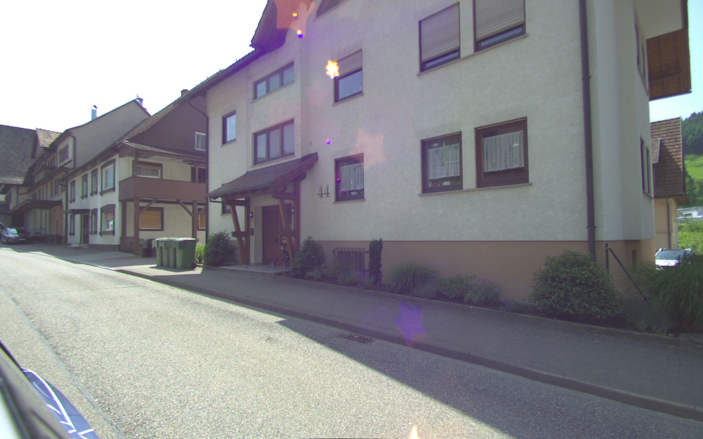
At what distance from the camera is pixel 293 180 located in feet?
35.0

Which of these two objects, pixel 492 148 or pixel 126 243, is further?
pixel 126 243

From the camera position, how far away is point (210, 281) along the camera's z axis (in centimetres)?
1048

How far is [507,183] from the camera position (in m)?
7.36

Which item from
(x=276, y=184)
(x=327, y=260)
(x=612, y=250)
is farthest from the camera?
(x=327, y=260)

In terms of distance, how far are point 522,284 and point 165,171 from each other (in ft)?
73.1

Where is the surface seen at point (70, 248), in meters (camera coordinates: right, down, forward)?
(-20.34, 2.20, 26.96)

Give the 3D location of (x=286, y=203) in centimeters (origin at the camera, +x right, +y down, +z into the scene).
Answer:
(-186, -44, 1140)

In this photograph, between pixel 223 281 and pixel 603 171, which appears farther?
pixel 223 281

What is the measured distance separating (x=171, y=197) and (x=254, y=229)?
10216 millimetres

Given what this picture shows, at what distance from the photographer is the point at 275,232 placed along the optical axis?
1266 centimetres

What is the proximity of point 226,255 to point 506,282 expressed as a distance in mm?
9527

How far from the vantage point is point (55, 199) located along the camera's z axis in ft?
116

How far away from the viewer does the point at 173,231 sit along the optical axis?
2325 centimetres

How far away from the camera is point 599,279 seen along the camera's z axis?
17.5ft

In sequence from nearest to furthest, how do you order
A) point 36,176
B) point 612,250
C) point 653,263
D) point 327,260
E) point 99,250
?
point 653,263, point 612,250, point 327,260, point 99,250, point 36,176

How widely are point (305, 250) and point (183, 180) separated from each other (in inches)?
680

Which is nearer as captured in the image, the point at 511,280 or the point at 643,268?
the point at 643,268

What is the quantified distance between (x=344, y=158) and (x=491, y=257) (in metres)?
4.81

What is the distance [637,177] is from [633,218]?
2.77 ft

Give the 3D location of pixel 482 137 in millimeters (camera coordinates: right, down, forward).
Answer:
(2913, -1667, 7780)

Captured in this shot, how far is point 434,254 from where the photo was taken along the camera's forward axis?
8.31m

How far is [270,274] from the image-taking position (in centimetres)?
1057
